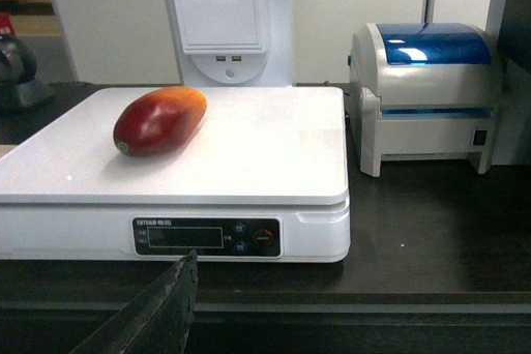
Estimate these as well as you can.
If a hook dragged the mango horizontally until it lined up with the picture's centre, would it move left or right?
Right.
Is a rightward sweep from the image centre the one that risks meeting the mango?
No.
